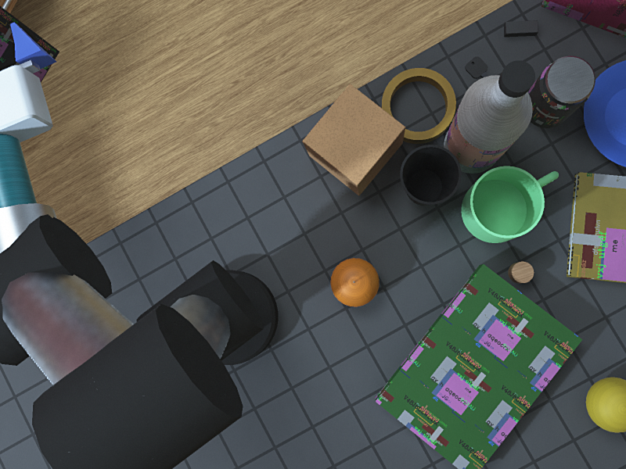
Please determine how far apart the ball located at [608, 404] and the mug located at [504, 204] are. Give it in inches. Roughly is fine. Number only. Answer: 11
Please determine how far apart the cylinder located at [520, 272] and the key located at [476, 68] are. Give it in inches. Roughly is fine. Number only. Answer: 11
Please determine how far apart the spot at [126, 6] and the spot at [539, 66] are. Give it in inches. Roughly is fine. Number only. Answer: 53
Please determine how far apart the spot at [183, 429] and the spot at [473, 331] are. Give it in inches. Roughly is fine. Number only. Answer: 21
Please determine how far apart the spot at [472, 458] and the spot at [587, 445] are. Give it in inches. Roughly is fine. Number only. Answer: 6
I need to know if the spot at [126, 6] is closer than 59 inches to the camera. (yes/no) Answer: No
